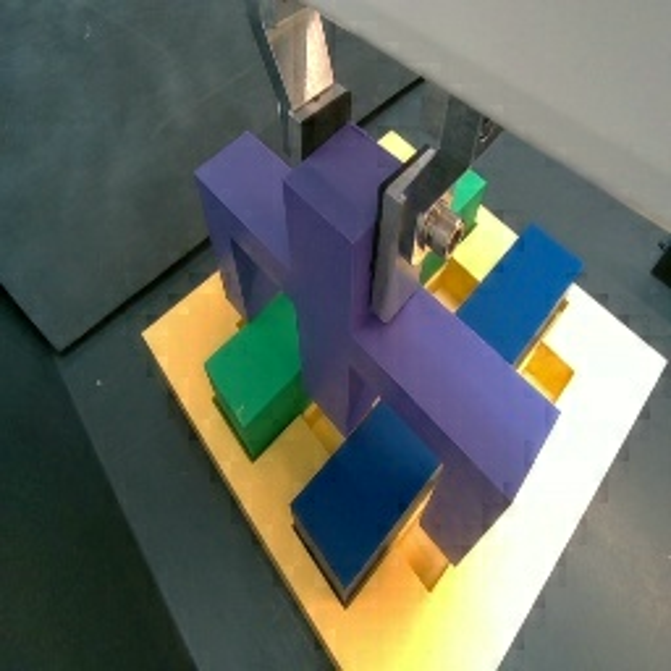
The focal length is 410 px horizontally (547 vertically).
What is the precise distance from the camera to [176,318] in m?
0.262

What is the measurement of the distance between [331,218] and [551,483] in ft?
0.572

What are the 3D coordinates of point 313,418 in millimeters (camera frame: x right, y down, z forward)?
(-9, 37, 255)

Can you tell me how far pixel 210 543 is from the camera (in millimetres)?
254

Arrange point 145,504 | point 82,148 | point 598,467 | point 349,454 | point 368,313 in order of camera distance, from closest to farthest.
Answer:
1. point 368,313
2. point 349,454
3. point 598,467
4. point 145,504
5. point 82,148

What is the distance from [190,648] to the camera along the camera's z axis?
23.0 centimetres

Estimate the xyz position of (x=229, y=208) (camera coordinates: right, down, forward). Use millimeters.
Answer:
(-41, -40, 170)

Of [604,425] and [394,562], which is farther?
[604,425]

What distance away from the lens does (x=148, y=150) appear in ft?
1.069

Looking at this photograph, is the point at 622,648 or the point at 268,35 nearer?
the point at 268,35

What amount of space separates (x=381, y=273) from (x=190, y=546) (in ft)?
0.649

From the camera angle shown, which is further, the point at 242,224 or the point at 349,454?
the point at 349,454

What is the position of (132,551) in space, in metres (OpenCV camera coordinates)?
(-0.118, 0.097, 0.246)

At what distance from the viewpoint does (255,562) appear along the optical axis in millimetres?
249

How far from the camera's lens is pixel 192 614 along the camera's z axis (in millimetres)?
237

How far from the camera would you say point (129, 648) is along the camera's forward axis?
0.640ft

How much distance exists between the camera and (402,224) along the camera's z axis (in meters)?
0.110

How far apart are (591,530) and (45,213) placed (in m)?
0.407

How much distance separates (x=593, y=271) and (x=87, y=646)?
0.400 meters

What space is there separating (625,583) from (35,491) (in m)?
0.332

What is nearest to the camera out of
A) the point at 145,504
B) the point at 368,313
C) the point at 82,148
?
the point at 368,313

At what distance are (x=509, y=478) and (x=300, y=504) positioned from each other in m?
0.094

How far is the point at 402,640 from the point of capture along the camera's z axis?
0.606 feet
